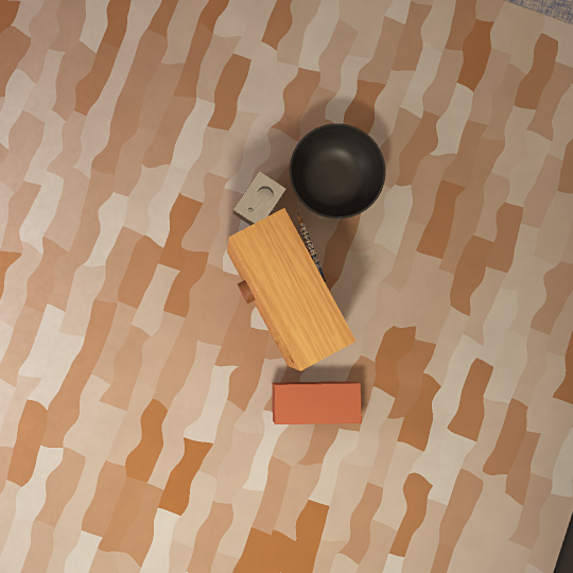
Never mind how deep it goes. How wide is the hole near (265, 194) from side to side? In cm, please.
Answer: 2.3 cm.
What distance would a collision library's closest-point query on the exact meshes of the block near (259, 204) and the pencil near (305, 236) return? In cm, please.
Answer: 3.2 cm.
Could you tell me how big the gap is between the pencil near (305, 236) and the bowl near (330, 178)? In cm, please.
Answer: 2.3 cm.
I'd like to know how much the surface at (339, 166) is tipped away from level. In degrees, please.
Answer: 2°.
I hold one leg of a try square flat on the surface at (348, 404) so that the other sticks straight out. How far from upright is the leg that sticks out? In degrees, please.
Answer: 0°.
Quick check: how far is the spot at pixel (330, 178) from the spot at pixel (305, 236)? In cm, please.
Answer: 9.4 cm.
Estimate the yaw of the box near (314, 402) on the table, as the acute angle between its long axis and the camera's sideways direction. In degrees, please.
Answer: 1°.
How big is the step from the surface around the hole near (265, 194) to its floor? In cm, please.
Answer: 1.6 cm.
